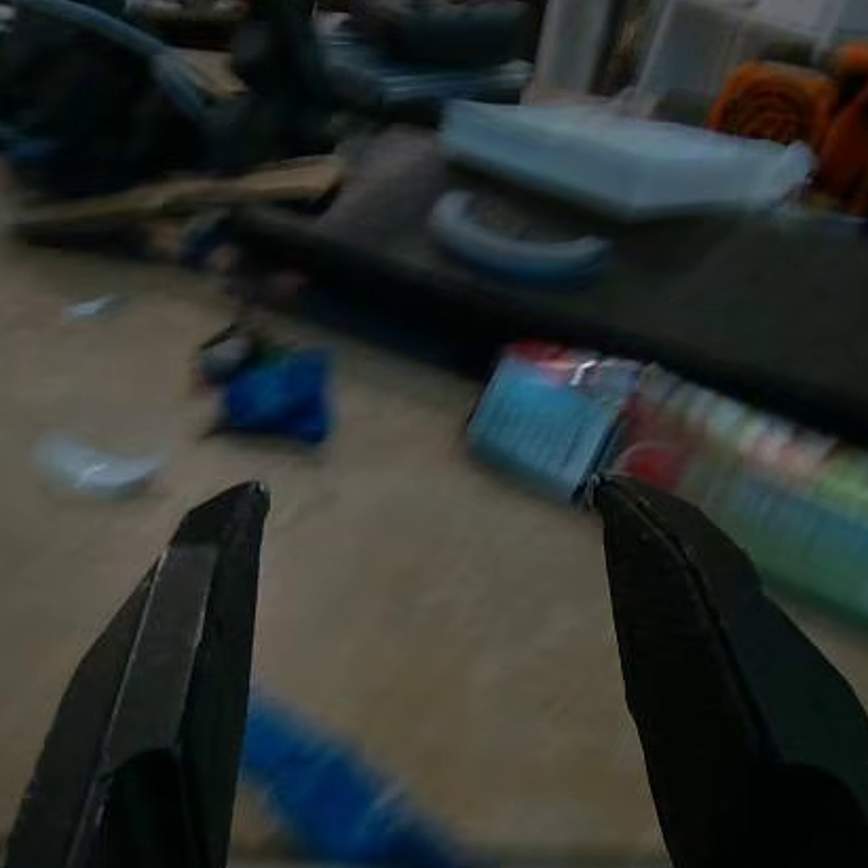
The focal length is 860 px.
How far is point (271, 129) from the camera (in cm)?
42.8
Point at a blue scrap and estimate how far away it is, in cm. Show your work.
Position in the image: (322, 784)
Edges: (300, 850), (373, 765)
Size in pixels = sqrt((373 - 300)^2 + (850 - 765)^2) = 112 px
Physical size: about 2.5 cm
Distance = focal length * physical size / size in pixels = 860 * 2.5 / 112 = 19.2 cm
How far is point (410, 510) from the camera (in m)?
0.287
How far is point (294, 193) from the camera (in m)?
0.405
